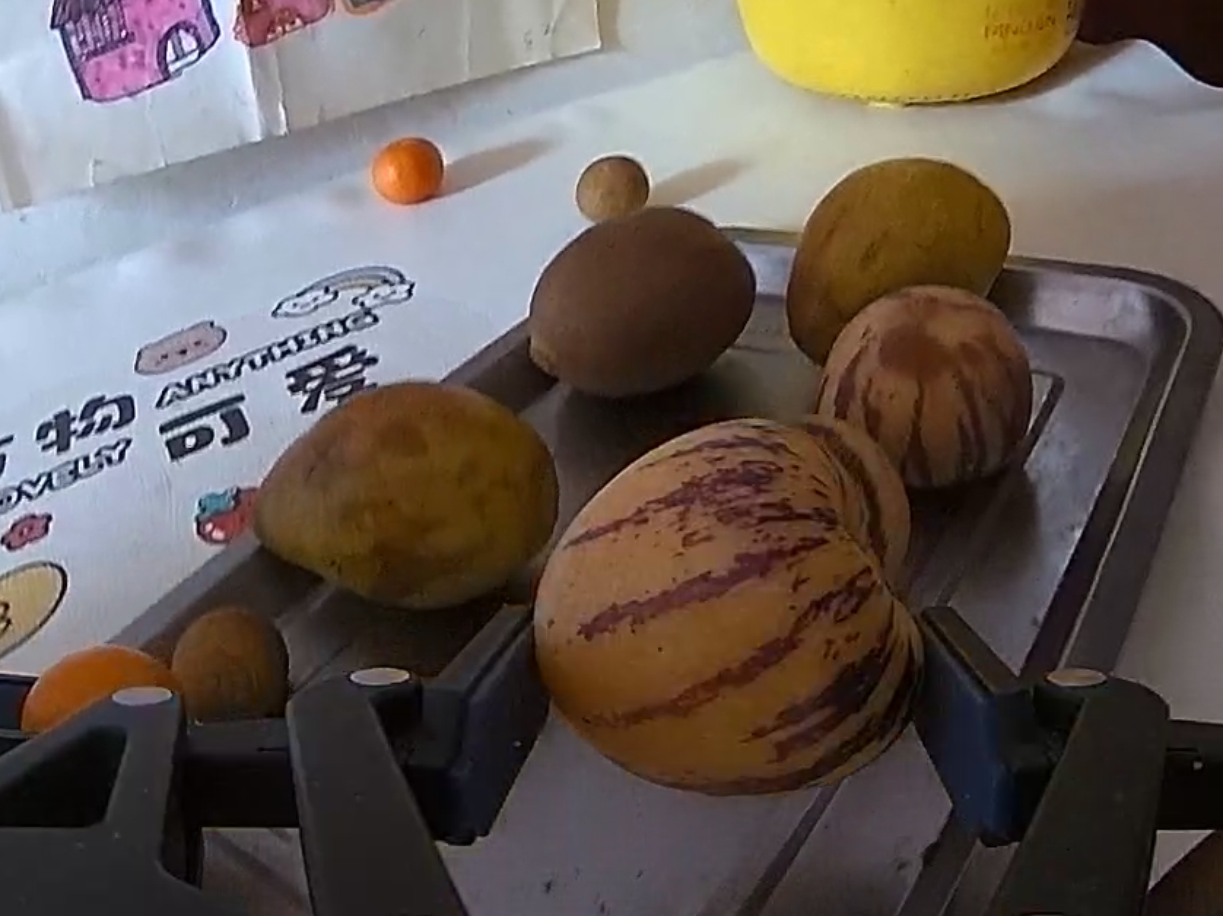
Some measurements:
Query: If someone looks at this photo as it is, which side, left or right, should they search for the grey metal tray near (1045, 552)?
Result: right
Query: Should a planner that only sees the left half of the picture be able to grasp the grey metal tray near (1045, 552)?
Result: no
